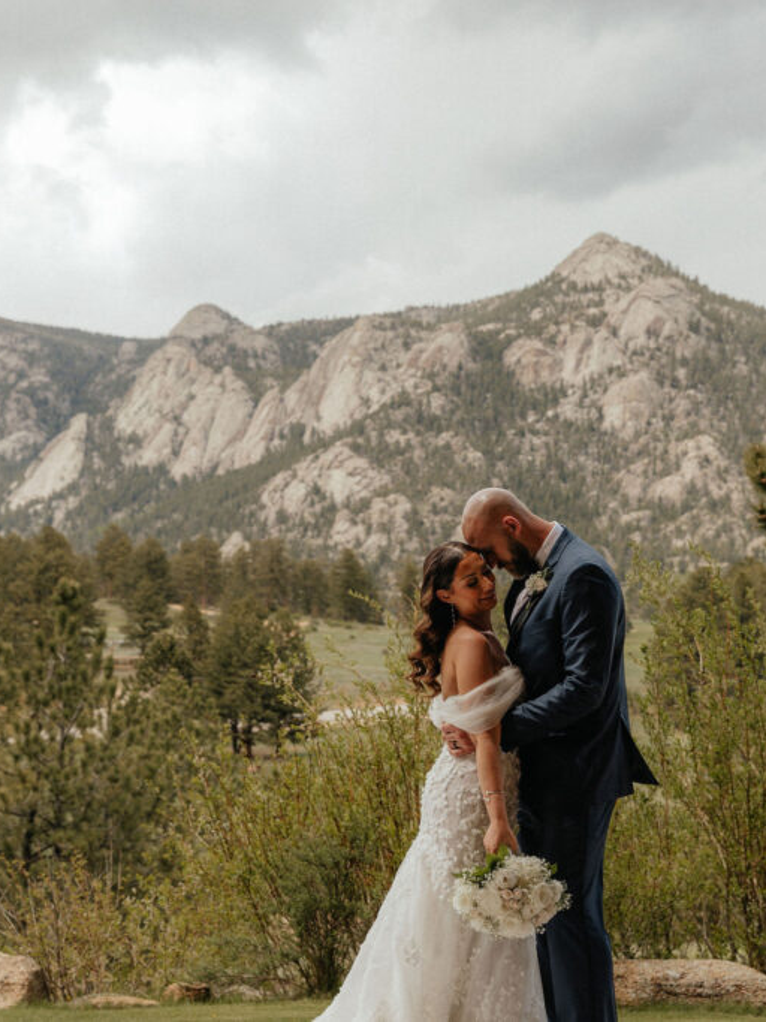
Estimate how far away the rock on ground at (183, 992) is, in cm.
644.1
